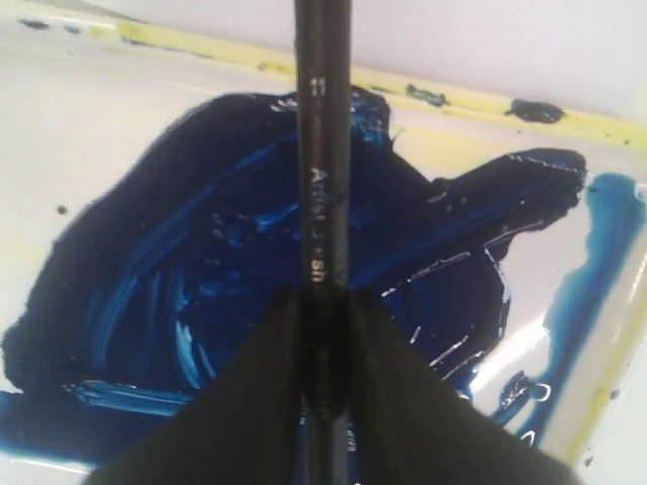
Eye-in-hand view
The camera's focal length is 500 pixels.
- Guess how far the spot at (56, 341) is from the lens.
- Around 18.5 cm.
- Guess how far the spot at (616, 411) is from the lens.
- Around 20.7 cm.
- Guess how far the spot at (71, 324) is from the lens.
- Around 18.3 cm.
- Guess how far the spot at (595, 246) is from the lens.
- Around 17.9 cm.
